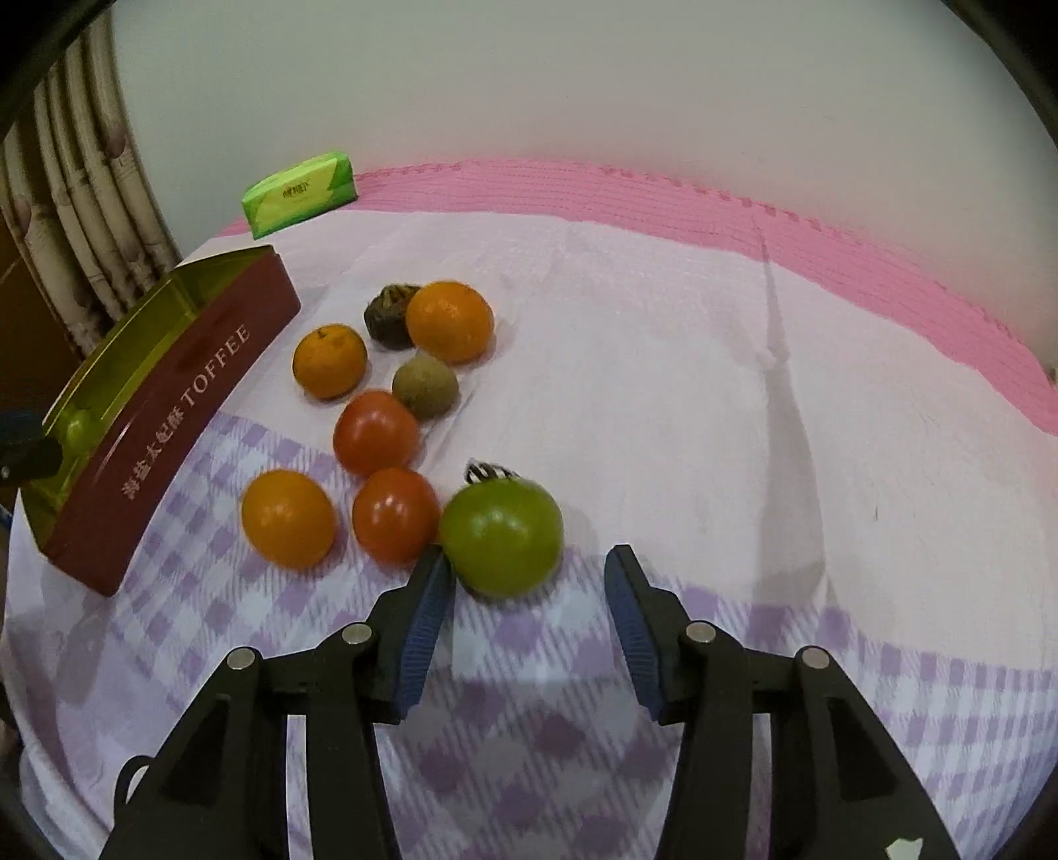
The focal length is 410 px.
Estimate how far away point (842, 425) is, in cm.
14.9
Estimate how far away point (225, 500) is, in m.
0.147
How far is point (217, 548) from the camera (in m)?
0.133
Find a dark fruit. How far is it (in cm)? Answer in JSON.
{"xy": [391, 314], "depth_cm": 18.3}
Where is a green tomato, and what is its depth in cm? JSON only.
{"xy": [501, 538], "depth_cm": 10.2}
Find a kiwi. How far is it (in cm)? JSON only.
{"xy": [425, 386], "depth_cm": 15.4}
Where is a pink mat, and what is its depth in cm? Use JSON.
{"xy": [728, 212], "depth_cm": 29.1}
